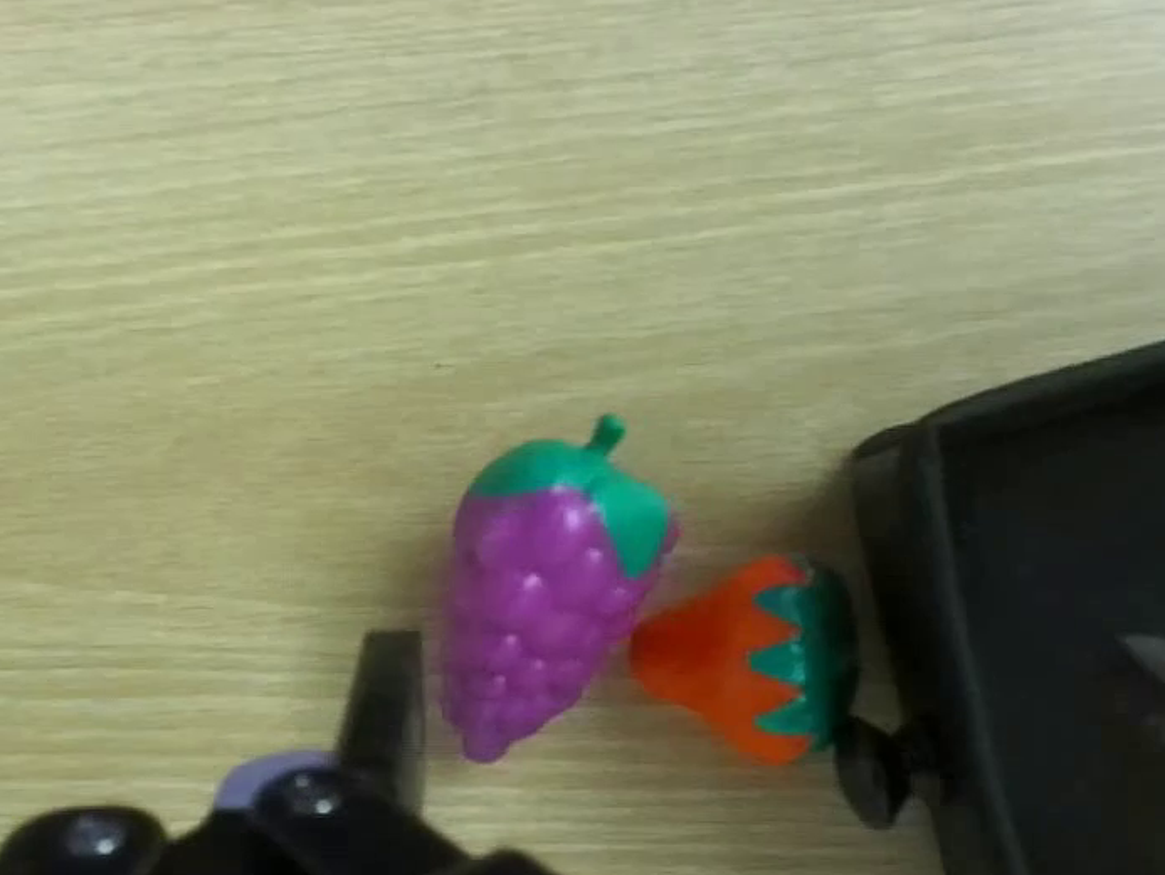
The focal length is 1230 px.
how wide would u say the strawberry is 4.1 centimetres
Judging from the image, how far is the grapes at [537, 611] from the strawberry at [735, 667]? 4.5 centimetres
